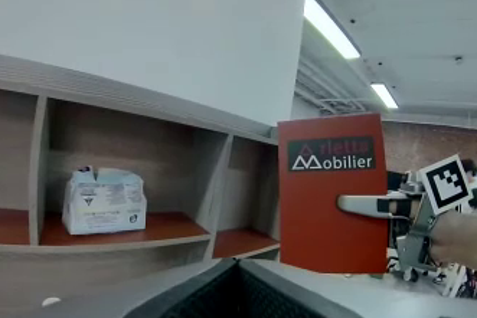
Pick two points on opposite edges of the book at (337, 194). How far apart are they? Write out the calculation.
Physical size ≈ 16.1 cm
Endpoints: (278, 194), (384, 194)
Size in pixels = 384 − 278 = 106 px
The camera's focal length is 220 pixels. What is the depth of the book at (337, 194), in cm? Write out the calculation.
Depth = focal length × physical size ÷ size in pixels = 220 × 16.1 ÷ 106 = 33.4 cm
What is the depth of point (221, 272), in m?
0.095
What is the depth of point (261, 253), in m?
0.632
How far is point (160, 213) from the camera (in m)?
0.477
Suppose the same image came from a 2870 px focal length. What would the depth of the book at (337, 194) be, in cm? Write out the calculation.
Depth = focal length × physical size ÷ size in pixels = 2870 × 16.1 ÷ 106 = 435.9 cm
